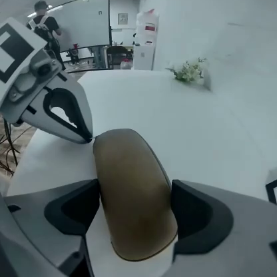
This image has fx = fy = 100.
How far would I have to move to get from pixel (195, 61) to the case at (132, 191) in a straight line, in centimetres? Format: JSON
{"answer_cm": 53.1}
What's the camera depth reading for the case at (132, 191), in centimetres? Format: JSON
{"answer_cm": 7.9}
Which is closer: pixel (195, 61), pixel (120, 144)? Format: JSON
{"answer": "pixel (120, 144)"}
